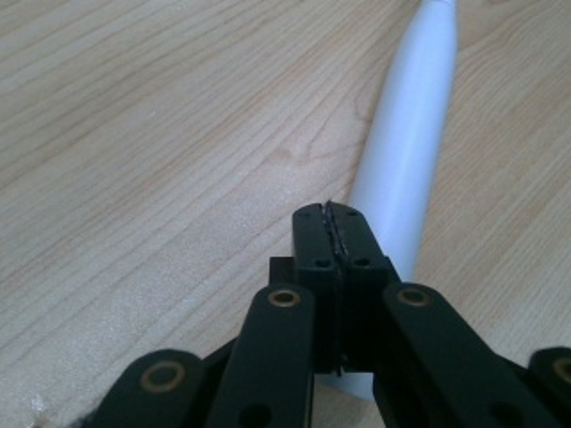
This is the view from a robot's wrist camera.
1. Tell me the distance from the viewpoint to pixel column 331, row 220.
about 10 centimeters
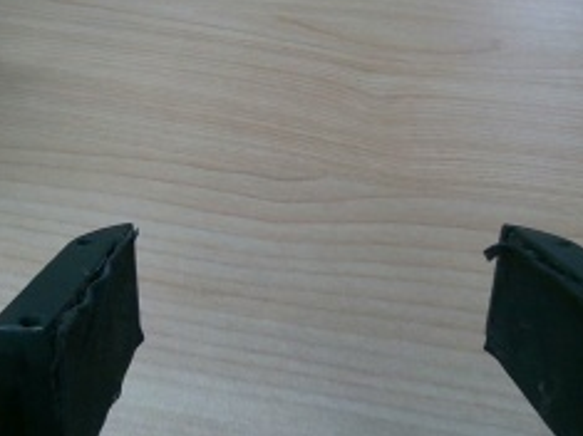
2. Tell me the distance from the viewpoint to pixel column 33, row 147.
about 20 centimeters
